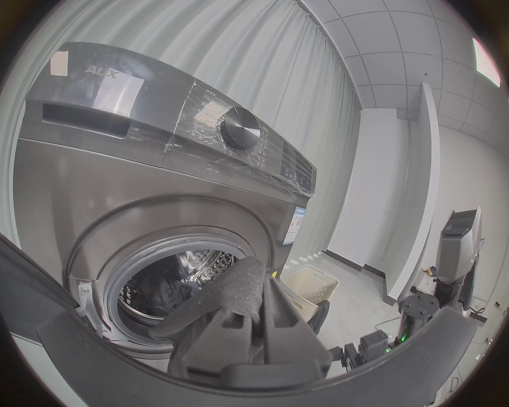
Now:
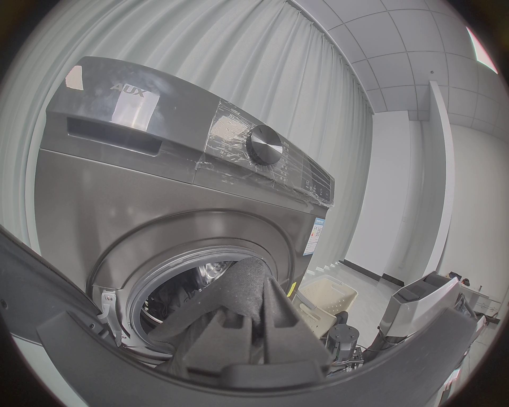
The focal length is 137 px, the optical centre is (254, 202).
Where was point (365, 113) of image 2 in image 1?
[353, 108]
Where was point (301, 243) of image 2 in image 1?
[282, 233]
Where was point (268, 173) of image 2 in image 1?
[244, 158]
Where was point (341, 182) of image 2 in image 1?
[325, 173]
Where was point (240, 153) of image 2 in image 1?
[213, 135]
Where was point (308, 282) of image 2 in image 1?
[290, 272]
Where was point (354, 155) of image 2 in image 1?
[339, 148]
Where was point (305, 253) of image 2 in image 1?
[285, 242]
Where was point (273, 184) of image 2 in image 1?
[250, 170]
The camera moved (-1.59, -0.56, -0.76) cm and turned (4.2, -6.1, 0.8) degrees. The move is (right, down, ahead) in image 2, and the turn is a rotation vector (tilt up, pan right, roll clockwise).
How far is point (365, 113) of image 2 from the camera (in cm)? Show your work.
Match in image 1: (353, 108)
Lens distortion: too large to triangulate
Depth by eye ≈ 164.0 cm
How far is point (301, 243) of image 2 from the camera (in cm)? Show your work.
Match in image 1: (282, 233)
Lens distortion: small
Without the rotation = (282, 233) rotated by (-4.2, 6.1, -0.8) degrees = (299, 244)
Parallax in x = 299 − 301 = -2 px, too small to triangulate
Depth by eye ≈ 33.2 cm
